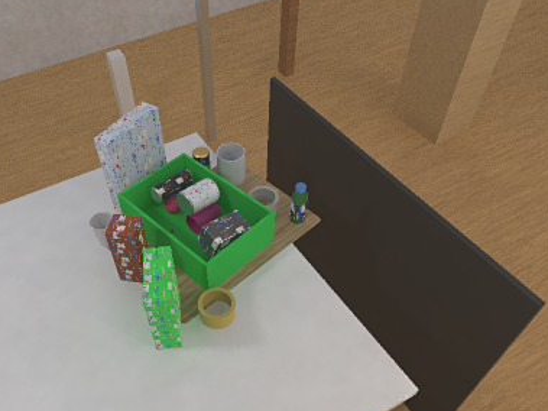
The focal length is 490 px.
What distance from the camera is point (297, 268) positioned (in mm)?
1376

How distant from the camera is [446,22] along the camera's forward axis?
265.9 centimetres

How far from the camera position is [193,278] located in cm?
132.3

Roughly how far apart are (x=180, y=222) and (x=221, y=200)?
0.145 meters

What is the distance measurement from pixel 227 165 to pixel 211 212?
0.177m

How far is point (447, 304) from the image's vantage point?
1.471 m

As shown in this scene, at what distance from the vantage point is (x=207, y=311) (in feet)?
4.137

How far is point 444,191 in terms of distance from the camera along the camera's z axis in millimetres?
2746

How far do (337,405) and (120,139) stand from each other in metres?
0.878

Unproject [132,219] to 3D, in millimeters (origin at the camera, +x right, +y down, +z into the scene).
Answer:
(-362, 34, 1213)

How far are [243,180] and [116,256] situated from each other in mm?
531

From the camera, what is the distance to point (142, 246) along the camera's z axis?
125.4cm

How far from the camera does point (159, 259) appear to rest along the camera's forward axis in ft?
3.635

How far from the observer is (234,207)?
147.2 cm

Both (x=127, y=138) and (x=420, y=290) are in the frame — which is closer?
(x=127, y=138)

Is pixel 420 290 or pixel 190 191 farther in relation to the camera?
pixel 420 290

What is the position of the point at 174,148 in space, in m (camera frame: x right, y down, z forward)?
(-0.358, -0.203, 1.729)

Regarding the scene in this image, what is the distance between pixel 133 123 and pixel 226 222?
0.383m

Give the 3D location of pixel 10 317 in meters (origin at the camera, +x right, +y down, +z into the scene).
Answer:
(-0.701, 0.297, 1.215)

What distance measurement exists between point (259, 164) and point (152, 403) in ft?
6.293
